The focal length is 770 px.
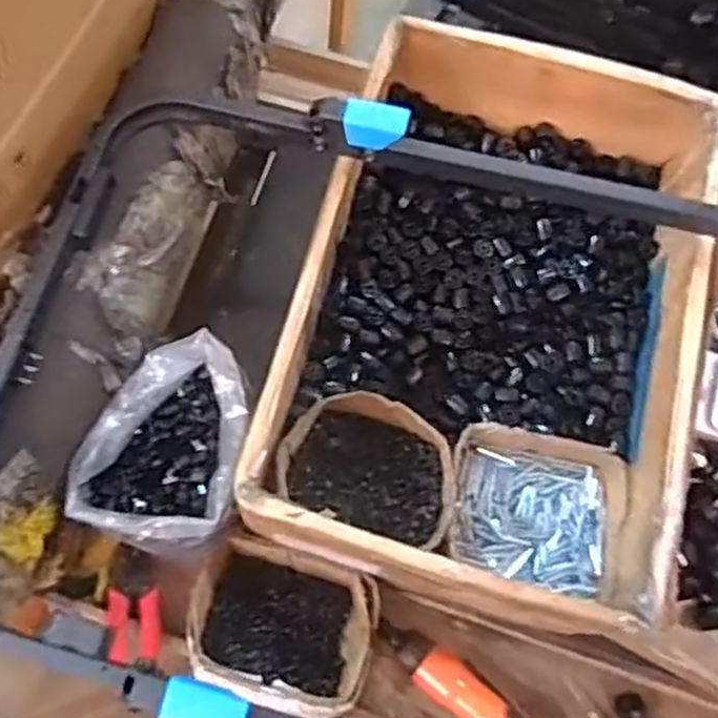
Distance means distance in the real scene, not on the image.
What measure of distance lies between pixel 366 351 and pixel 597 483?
25.8 cm

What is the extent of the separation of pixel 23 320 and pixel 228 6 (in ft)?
1.290

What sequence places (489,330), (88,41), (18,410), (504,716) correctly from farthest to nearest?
(489,330) > (504,716) > (88,41) > (18,410)

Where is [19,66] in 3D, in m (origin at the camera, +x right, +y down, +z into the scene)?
(-0.273, -0.235, 0.588)

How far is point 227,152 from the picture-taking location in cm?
74.1

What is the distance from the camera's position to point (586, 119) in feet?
2.833

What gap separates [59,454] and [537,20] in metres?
1.411

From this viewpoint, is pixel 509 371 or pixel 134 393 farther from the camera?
pixel 509 371

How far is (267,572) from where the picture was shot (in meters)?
0.785

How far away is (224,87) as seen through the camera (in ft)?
2.420

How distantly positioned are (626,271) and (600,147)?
0.153 metres

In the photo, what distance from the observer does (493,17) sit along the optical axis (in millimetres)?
1667

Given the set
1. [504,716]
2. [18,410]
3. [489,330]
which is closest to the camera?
[18,410]

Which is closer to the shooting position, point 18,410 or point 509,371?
point 18,410

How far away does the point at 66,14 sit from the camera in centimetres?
62.9

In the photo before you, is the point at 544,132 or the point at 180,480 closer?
the point at 180,480

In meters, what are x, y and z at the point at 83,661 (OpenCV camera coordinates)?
(-0.191, 0.209, 0.526)

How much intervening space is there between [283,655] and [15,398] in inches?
14.03

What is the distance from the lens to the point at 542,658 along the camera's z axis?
816mm

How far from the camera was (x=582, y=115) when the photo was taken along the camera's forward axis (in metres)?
0.862

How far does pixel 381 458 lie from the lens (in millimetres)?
776

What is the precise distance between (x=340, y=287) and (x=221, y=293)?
0.707 ft

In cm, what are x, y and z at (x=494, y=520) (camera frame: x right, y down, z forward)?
(12.7, 15.4, 76.1)
